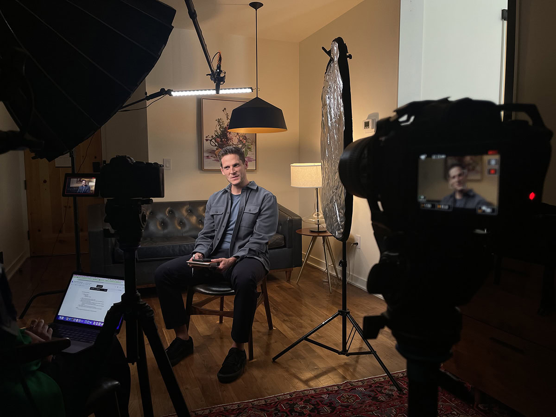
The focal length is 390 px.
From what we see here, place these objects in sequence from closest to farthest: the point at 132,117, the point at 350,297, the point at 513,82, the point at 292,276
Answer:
the point at 513,82 → the point at 350,297 → the point at 292,276 → the point at 132,117

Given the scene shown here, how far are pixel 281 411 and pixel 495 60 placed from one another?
2562 mm

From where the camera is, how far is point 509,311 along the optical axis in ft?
4.54

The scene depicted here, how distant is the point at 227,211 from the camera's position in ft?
8.09

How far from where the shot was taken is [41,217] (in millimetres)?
5059

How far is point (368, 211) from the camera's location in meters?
3.45

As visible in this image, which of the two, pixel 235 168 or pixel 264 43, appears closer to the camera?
pixel 235 168

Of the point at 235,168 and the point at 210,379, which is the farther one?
the point at 235,168

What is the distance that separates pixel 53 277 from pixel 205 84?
2.55m

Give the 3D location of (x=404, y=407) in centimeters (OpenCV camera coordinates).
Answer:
(54, 84, 165)

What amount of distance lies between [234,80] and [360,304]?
280 centimetres

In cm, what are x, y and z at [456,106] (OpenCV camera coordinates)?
(23, -13, 51)

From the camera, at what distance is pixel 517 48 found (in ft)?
5.15

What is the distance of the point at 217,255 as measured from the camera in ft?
7.81

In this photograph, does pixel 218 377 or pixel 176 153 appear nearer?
pixel 218 377

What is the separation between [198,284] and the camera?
2256mm

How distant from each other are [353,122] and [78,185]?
2379 mm

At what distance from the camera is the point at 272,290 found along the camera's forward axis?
11.4 feet

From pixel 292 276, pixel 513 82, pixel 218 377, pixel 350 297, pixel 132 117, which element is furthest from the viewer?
pixel 132 117

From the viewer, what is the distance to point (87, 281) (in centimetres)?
186

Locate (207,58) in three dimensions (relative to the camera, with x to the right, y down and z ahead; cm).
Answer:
(-53, -112, 291)

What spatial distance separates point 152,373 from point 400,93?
99.6 inches

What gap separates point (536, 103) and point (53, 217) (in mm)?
5361
